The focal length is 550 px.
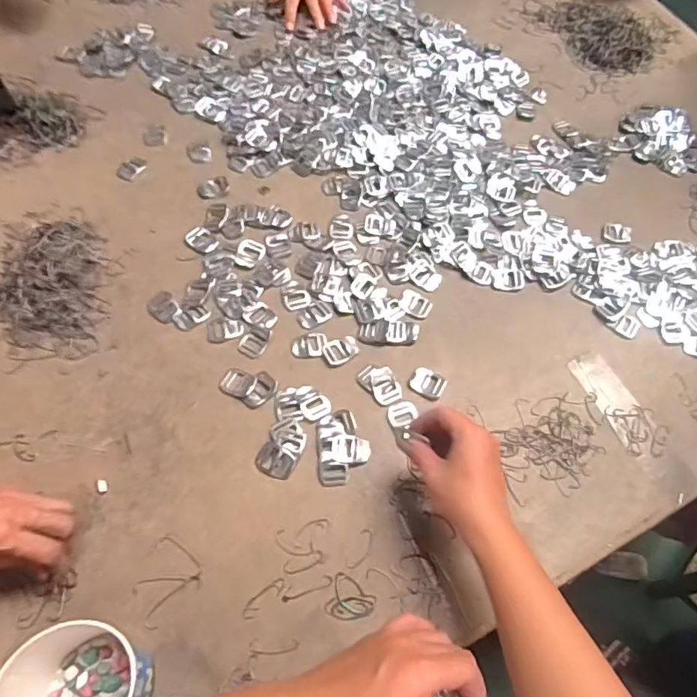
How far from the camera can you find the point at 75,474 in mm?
576

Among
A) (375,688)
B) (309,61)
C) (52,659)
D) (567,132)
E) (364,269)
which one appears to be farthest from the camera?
(309,61)

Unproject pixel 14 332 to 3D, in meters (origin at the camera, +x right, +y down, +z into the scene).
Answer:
(-0.353, -0.016, 0.651)

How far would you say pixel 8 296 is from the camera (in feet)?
2.195

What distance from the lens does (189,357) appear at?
0.631m

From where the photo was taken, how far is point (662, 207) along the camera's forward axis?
0.710 metres

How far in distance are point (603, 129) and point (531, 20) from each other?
0.276m

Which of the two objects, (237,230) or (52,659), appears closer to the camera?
(52,659)

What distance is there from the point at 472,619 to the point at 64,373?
0.491 metres

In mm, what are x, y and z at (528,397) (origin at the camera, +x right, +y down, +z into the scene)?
(203, 55, 580)

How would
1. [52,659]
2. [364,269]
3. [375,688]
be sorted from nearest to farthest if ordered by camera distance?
1. [375,688]
2. [52,659]
3. [364,269]

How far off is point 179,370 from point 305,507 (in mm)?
210

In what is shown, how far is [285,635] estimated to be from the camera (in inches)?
19.16

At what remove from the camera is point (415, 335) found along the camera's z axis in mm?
626

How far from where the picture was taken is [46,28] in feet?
3.060

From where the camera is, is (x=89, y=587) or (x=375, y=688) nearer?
(x=375, y=688)

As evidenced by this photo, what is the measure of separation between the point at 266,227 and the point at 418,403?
0.999 ft

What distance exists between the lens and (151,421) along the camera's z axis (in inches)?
23.48

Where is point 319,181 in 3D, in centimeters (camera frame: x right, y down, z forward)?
(-3.2, -22.2, 75.0)

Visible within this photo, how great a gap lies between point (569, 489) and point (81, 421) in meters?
0.506

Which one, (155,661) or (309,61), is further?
(309,61)

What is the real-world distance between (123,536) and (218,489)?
92mm

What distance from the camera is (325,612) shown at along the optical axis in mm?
493
